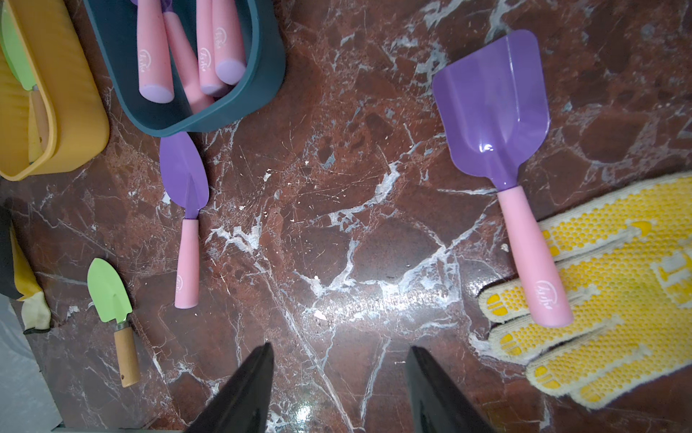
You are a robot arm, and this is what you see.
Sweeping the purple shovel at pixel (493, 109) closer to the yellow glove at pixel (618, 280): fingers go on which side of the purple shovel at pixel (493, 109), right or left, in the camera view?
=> Left
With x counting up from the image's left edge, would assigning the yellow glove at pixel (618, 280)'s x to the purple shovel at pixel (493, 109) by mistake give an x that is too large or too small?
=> Too large
